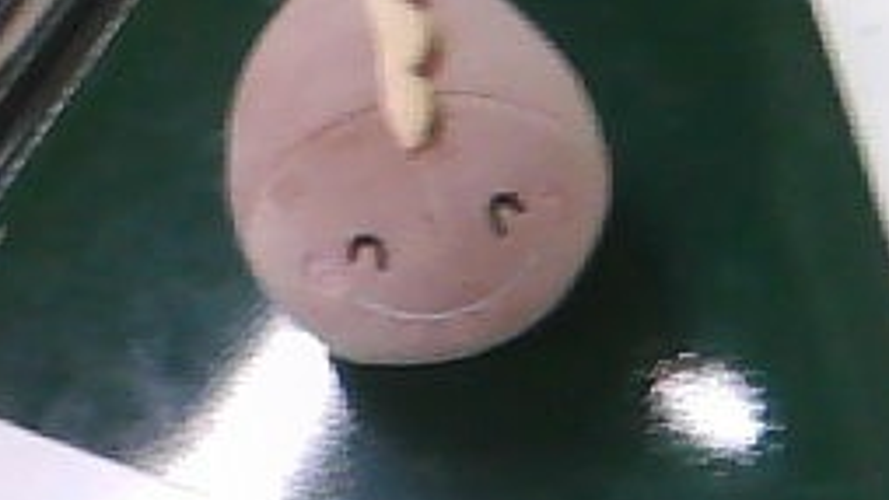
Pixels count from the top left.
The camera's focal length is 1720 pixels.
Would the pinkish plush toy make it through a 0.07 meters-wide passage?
no
